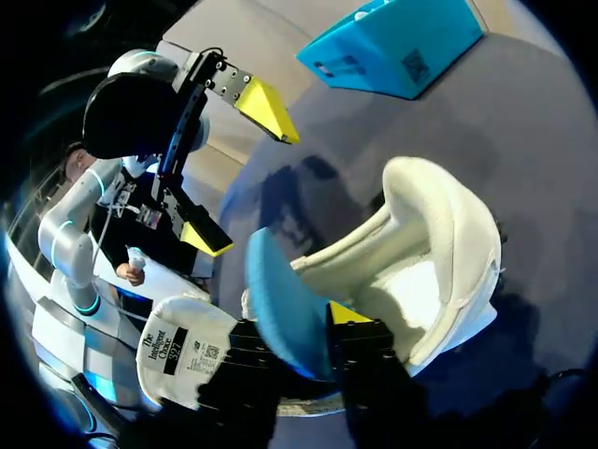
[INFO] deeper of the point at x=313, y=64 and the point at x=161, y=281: the point at x=161, y=281
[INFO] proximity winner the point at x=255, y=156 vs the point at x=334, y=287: the point at x=334, y=287
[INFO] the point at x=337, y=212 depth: 24.6cm
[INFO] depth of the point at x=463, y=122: 14.5cm
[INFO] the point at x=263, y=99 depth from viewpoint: 7.9cm
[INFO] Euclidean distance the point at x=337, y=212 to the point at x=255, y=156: 58.1cm
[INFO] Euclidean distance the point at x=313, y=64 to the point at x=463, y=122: 39.0cm
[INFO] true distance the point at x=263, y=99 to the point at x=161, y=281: 295.7cm
